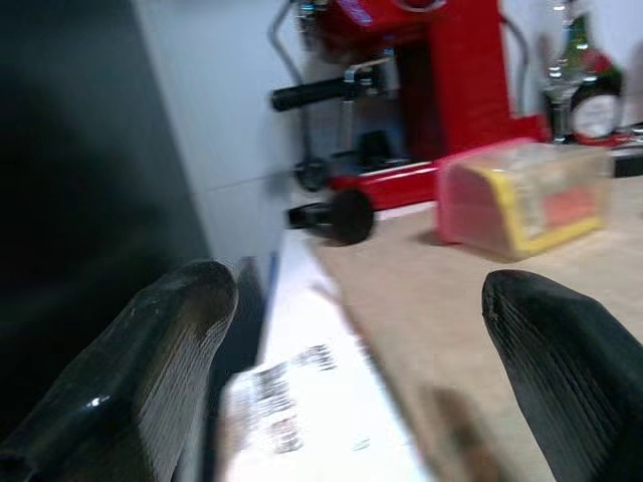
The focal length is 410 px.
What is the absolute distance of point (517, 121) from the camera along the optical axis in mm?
455

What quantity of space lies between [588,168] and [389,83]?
0.293 metres

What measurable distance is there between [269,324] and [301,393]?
0.263 ft

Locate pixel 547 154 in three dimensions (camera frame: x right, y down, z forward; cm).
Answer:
(14.9, -5.8, 26.9)

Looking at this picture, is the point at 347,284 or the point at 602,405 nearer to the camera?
the point at 602,405

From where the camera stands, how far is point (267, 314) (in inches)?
10.15

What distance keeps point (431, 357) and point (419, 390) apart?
0.022 metres

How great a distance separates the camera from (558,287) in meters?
0.079

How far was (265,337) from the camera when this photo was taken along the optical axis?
0.225 meters

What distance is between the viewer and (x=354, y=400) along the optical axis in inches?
6.11

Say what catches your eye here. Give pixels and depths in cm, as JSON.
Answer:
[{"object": "box", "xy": [521, 196], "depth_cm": 24.9}]

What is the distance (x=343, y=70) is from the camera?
577mm

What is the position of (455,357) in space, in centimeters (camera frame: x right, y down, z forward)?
(5.4, 4.8, 16.7)

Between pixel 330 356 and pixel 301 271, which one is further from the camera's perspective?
pixel 301 271

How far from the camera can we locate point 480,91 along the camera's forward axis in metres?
0.447

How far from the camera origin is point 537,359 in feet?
0.251

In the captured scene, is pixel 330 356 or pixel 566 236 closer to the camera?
pixel 330 356
